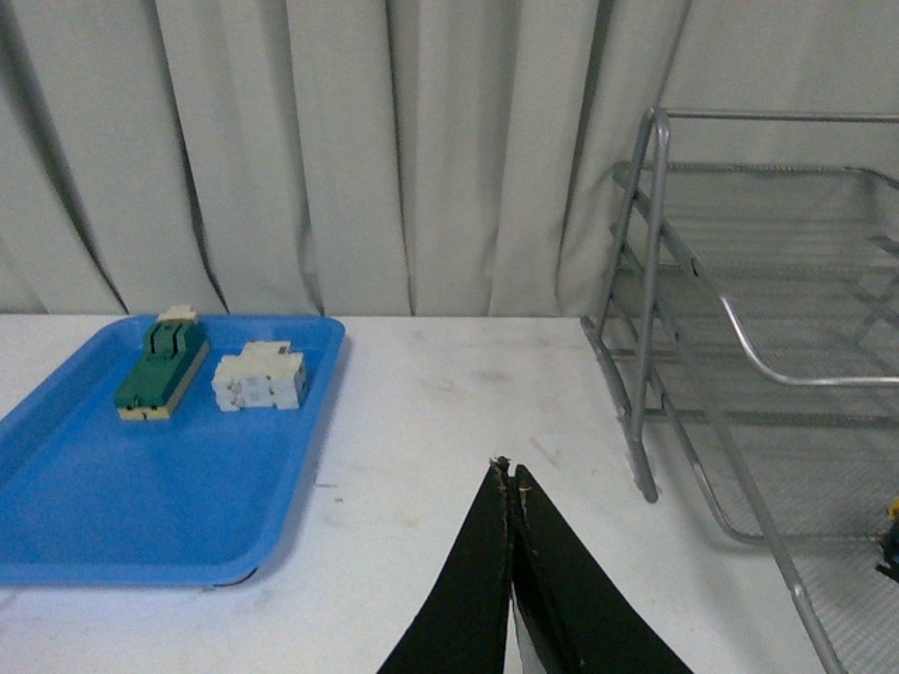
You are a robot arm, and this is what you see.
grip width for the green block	2.1 inches
